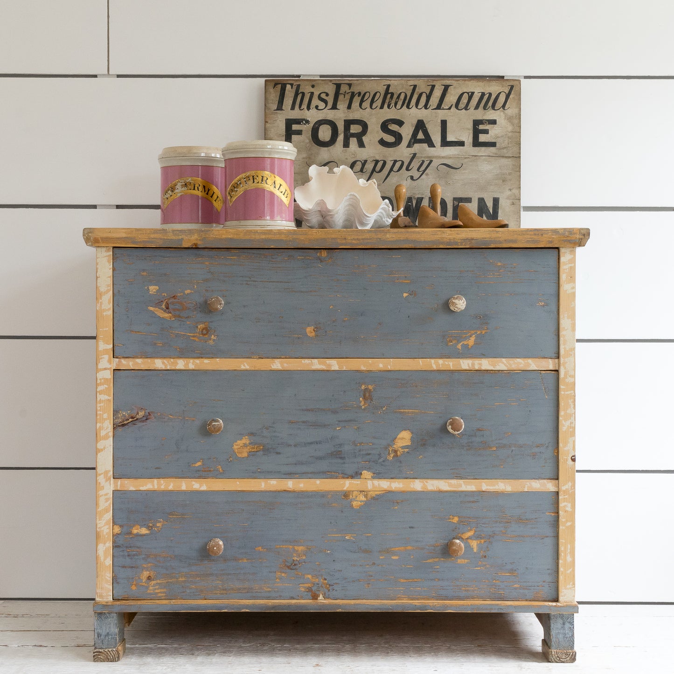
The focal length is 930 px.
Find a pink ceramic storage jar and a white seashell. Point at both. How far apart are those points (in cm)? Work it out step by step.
Pink ceramic storage jar: at (259, 184), depth ≈ 193.0 cm
White seashell: at (340, 201), depth ≈ 210.1 cm
Difference in the image plane ≈ 17.0 cm
Depth difference = 210.1 - 193.0 = 17.1 cm
Total distance = sqrt(difference in the image plane^2 + depth difference^2) = sqrt(17.0^2 + 17.1^2) = 24.1 cm
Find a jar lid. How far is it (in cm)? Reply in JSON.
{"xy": [260, 149], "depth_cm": 193.2}
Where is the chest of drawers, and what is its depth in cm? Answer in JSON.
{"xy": [337, 425], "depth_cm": 187.4}
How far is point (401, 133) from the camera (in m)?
2.27
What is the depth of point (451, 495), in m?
1.88
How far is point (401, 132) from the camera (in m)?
2.27
